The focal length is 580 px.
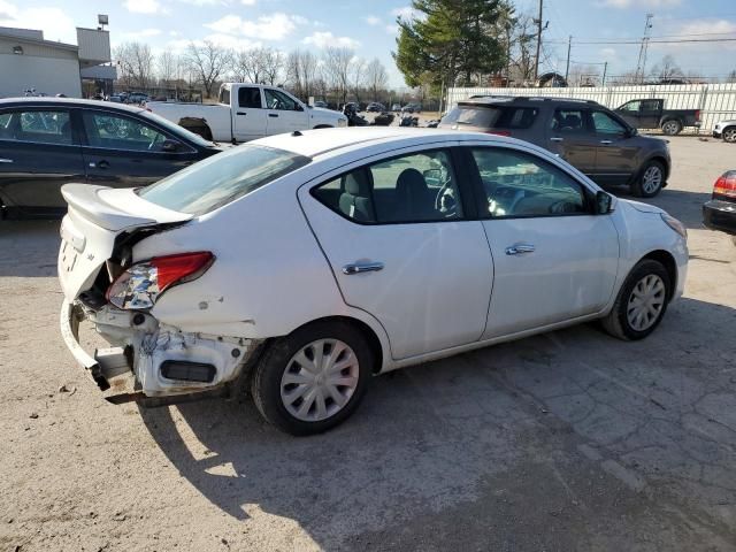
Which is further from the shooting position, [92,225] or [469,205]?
[469,205]

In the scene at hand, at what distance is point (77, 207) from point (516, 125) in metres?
8.31

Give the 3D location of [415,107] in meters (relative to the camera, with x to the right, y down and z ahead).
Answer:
(5.99, -21.13, 72.31)

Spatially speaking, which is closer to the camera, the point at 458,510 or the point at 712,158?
the point at 458,510

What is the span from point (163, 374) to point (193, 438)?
0.60 m

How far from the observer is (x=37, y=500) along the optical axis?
2629mm

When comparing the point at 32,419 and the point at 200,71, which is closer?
the point at 32,419

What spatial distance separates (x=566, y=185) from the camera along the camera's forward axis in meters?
4.07

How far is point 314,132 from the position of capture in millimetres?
3816

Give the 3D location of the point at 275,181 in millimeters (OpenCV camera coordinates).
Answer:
(-485, -497, 3021)

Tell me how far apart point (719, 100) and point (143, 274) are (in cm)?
3805

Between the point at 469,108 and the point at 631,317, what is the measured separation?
262 inches

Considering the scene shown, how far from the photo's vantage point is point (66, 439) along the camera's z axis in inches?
121

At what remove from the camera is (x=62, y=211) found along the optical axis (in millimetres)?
7191

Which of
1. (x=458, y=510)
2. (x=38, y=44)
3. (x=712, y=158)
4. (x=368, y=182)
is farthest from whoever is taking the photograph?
(x=38, y=44)

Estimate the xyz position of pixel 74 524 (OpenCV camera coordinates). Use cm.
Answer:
(-127, 108, 250)

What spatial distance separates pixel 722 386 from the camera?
3.92 metres

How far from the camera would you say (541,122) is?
10.2 meters

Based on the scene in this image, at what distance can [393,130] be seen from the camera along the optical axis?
12.2ft

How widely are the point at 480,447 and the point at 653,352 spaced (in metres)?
2.07

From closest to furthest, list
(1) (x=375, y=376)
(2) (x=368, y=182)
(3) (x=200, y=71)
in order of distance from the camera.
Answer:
(2) (x=368, y=182) < (1) (x=375, y=376) < (3) (x=200, y=71)

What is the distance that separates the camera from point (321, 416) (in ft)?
10.5

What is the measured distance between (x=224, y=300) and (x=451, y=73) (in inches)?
2094
